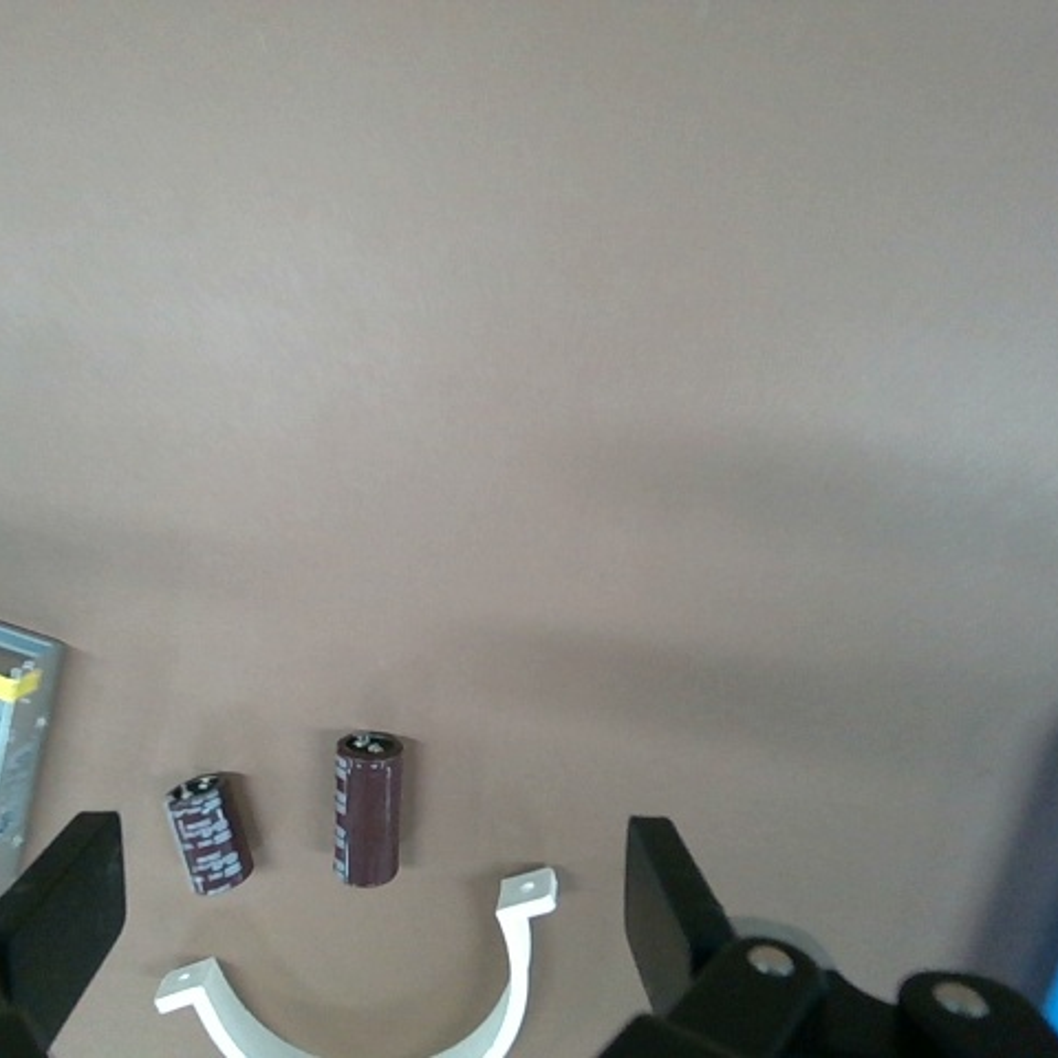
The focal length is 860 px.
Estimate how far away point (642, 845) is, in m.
0.139
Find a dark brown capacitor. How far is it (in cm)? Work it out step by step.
Position in the image: (369, 754)
Edges: (369, 732), (369, 887)
Span in pixels = 887 - 732 = 155 px
Real span: about 6.7 cm
Distance = focal length * real span / span in pixels = 860 * 6.7 / 155 = 37.2 cm
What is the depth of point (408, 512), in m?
0.372
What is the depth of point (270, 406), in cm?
37.2
